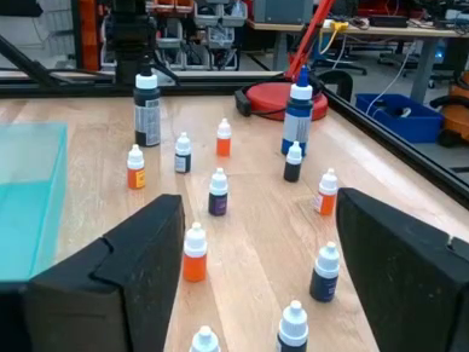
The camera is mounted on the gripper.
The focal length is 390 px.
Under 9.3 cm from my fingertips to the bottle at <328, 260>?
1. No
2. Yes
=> 1
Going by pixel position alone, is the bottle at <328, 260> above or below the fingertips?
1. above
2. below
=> 2
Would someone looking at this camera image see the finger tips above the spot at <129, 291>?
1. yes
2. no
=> 1
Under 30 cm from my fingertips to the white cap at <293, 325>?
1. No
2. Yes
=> 2
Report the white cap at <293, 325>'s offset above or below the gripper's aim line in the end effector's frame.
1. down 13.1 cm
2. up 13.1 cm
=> 1
